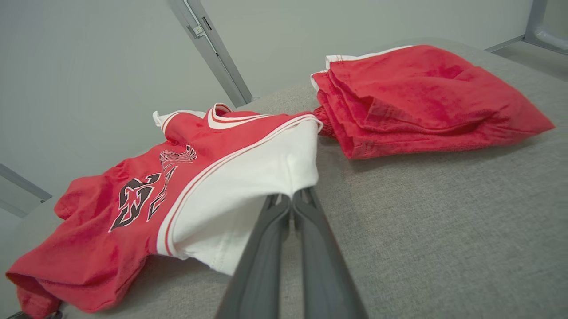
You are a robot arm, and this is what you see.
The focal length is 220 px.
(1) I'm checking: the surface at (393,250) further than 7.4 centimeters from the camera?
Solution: yes
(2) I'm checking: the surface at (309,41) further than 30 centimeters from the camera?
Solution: yes
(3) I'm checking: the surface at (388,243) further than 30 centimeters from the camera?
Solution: no
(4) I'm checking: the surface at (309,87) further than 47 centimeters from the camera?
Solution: no
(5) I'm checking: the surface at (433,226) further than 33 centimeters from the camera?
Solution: no
